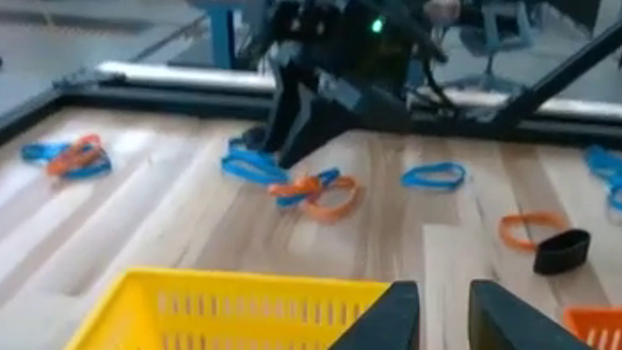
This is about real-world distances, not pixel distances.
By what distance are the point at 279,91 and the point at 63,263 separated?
0.205 meters

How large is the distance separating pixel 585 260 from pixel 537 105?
0.254 metres

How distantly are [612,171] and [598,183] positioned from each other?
0.031 metres

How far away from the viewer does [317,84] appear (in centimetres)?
45.0

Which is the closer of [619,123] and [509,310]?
[509,310]

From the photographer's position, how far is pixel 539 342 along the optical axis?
73mm

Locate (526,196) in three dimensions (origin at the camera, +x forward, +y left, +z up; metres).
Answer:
(0.521, -0.204, -0.020)

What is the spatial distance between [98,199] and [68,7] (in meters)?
5.145

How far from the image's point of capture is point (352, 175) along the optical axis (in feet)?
1.834

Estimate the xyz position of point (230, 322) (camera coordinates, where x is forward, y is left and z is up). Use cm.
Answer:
(32.0, 4.3, -8.1)

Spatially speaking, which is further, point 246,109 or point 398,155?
point 246,109

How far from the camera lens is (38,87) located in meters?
3.470

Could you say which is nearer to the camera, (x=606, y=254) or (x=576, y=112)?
(x=606, y=254)

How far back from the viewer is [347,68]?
438mm

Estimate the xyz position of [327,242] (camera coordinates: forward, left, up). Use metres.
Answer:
(0.452, -0.014, -0.053)

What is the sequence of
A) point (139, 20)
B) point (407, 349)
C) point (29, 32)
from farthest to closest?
1. point (139, 20)
2. point (29, 32)
3. point (407, 349)

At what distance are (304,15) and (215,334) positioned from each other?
22.2cm

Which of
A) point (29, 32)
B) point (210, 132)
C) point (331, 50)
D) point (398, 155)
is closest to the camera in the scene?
point (331, 50)

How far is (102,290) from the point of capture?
399 millimetres

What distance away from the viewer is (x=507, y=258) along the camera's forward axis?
0.428 m

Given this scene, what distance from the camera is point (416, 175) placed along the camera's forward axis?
0.556 metres

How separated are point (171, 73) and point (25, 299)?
1.469 feet

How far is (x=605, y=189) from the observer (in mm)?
533
